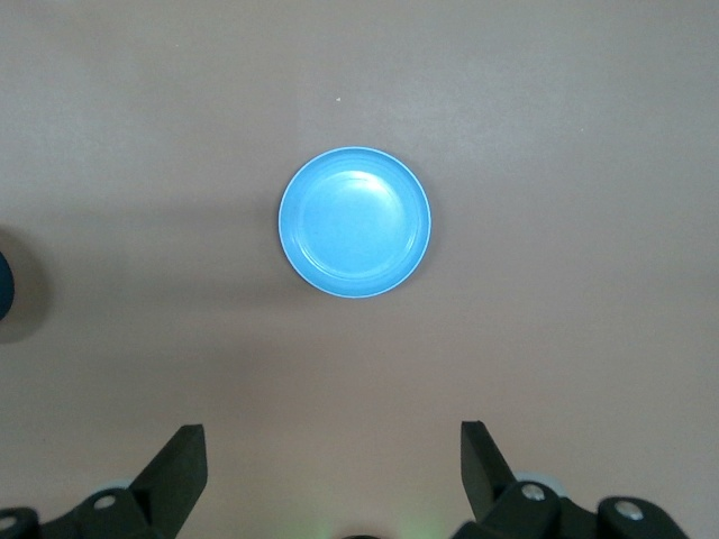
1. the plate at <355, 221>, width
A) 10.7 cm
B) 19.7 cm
B) 19.7 cm
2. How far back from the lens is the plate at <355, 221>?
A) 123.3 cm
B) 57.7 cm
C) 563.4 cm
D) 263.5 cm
B) 57.7 cm
